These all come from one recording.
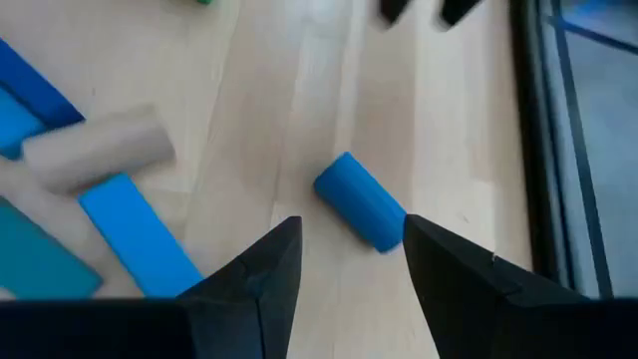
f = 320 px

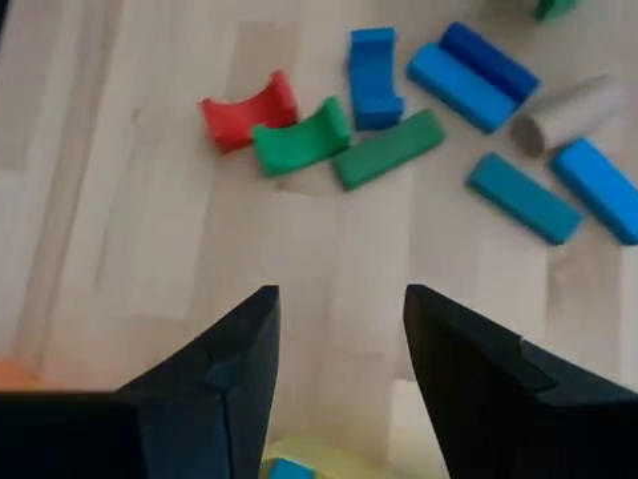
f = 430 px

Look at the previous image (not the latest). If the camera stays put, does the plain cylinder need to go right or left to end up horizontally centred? right
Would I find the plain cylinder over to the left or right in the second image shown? right
